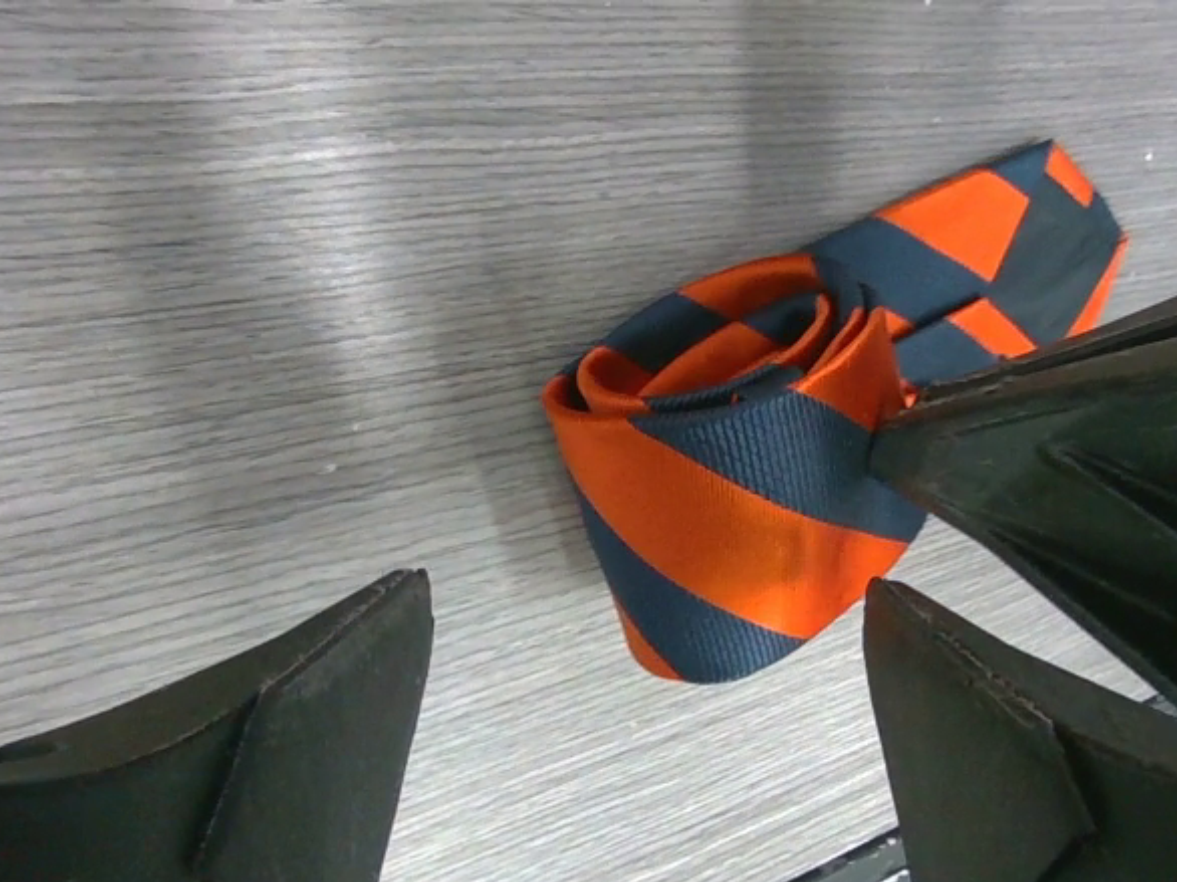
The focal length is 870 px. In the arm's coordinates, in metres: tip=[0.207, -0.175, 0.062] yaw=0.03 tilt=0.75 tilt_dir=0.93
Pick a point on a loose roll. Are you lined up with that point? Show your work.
Loose roll: pixel (752, 483)
Where the gripper would land, going straight down: (591, 551)
Gap right in the image ≈ 0.020 m
Gap up in the image ≈ 0.017 m
Image right, in the arm's axes = (cos(yaw), sin(yaw)) = (cos(0.03), sin(0.03)) = (1.000, 0.030)
Image up, in the arm's axes = (-sin(yaw), cos(yaw)) = (-0.030, 1.000)
Move = gap right × image right + gap up × image up = 0.020 × (1.000, 0.030) + 0.017 × (-0.030, 1.000) = (0.019, 0.018) m
New position = tip + move = (0.207, -0.175) + (0.019, 0.018) = (0.226, -0.157) m
Distance to move = √(0.019² + 0.018²) = 0.026 m
Lined up (within 0.02 m)? 0.026 ≥ 0.02, so no
